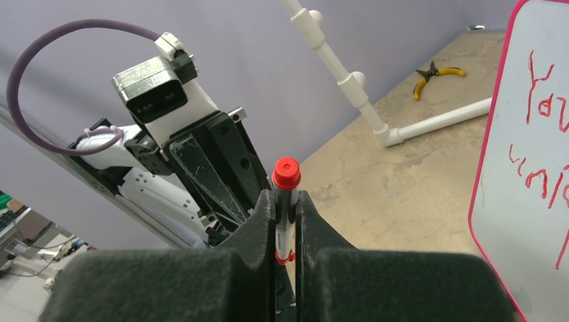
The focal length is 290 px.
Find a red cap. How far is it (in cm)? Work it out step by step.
Position in the image: (287, 168)
Edges: (286, 157), (286, 189)
Span in pixels = 189 - 157 = 32 px
Actual span ≈ 1.2 cm
Depth = focal length * actual span / span in pixels = 290 * 1.2 / 32 = 10.9 cm
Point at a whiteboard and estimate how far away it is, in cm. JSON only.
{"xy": [518, 215], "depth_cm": 27.4}
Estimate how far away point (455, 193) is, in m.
0.457
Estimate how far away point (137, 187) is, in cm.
53.6
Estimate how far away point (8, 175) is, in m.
0.751
